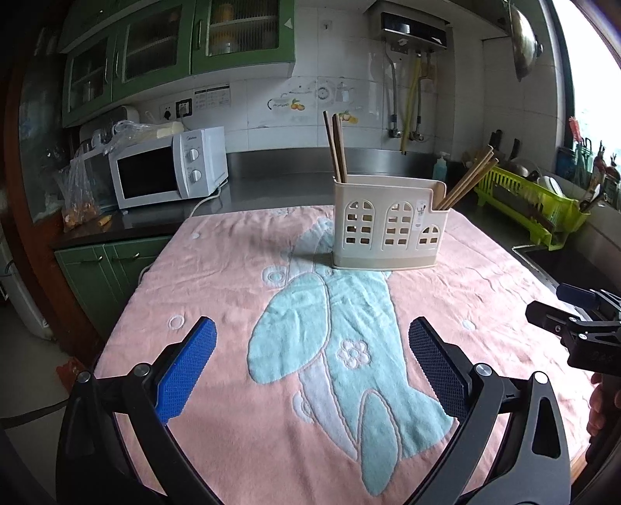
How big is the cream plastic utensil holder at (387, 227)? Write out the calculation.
Physical span ≈ 15.6 cm
Edge pixels: (390, 269), (392, 176)
Span in pixels = sqrt((392 - 390)^2 + (269 - 176)^2) = 93 px
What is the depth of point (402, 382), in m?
0.216
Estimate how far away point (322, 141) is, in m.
1.072
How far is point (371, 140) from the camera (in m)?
1.091
